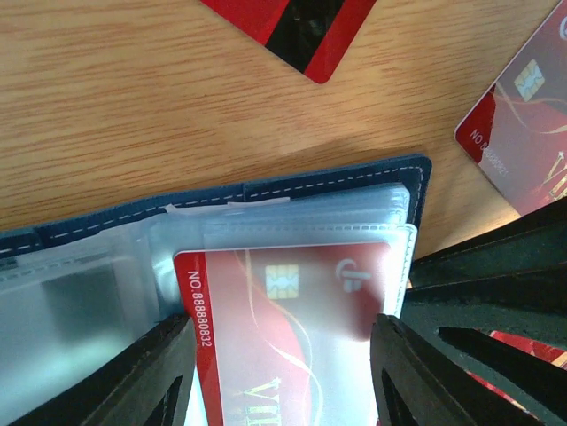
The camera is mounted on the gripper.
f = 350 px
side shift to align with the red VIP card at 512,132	74mm right
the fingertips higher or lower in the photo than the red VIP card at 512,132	lower
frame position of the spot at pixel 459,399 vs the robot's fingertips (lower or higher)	lower
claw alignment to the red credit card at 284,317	0mm right, 4mm up
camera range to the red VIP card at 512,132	112mm
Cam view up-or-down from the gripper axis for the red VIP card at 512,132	up
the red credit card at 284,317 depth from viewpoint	96mm
